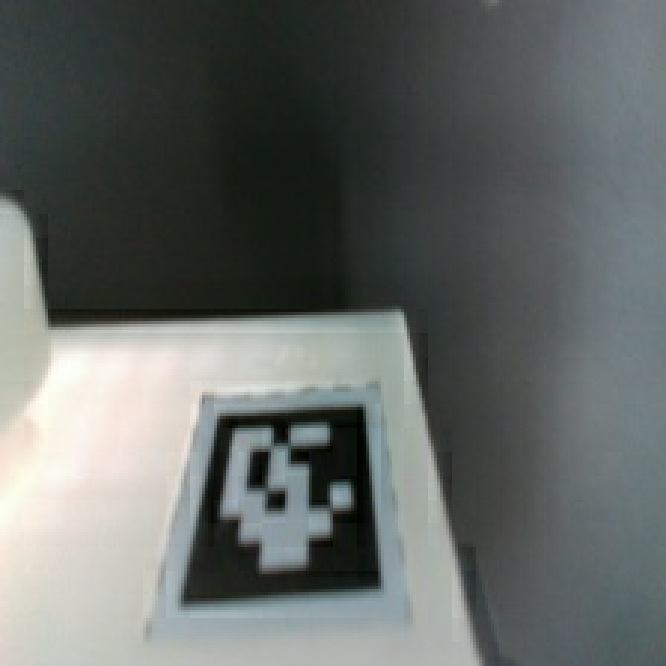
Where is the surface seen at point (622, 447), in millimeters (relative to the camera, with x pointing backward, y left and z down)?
(-107, -65, 15)

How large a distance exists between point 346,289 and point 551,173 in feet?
0.136

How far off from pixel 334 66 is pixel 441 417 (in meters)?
0.048

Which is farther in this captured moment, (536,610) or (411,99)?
(536,610)

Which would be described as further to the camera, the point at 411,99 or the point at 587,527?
the point at 587,527

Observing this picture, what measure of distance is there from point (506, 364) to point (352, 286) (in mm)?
35

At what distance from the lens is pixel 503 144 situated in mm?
89

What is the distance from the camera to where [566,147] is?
0.090 m

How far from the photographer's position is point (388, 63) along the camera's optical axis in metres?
0.085

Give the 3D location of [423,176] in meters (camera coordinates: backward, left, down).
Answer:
(-0.090, -0.017, -0.016)

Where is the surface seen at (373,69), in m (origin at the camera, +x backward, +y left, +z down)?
(-0.086, -0.006, -0.026)

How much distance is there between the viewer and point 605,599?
0.389ft

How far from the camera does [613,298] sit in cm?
9.8

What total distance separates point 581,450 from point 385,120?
6.2 cm

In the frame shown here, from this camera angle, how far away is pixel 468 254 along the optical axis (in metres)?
0.094

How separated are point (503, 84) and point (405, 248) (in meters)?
0.025

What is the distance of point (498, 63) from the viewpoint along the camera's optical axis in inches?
3.39

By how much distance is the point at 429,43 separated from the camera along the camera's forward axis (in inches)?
3.34

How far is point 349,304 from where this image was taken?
0.314 ft

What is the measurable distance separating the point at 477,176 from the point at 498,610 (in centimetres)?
6.4

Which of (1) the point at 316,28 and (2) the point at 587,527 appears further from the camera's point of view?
(2) the point at 587,527
